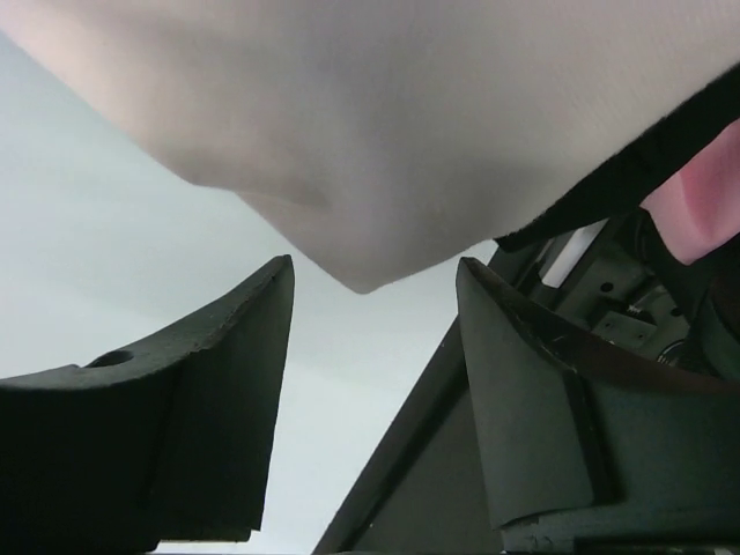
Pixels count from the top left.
Say the depth of the surface at (197, 204).
216 mm
the depth at the surface at (119, 283)?
243 mm
How far off is the surface at (509, 347) from whoever took this picture?
96 mm
